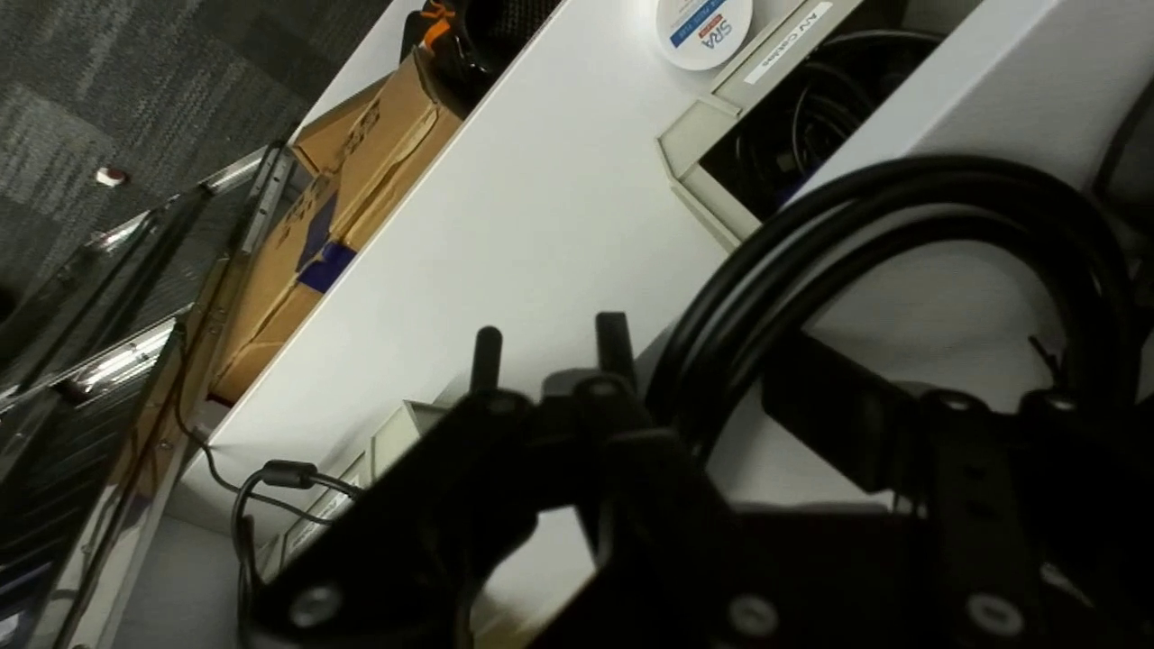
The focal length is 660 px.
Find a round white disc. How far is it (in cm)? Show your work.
Location: (708, 31)
Endpoints: (659, 35), (746, 35)
Span in the image = 746 - 659 = 87 px
Real span ≈ 5.5 cm
Depth = focal length · real span / span in the image = 660 · 5.5 / 87 = 41.7 cm
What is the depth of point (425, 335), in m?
0.48
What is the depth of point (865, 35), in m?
0.35
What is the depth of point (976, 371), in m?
0.18
